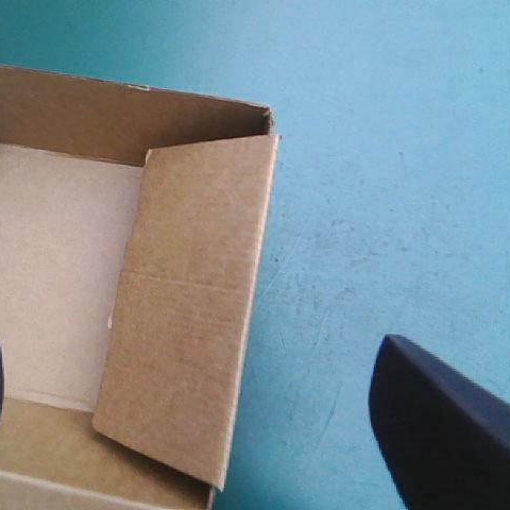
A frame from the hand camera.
the box at 106,202 along-axis offset from fingertips: 26.1 centimeters.
the box at 106,202 horizontal side vs hand: Left.
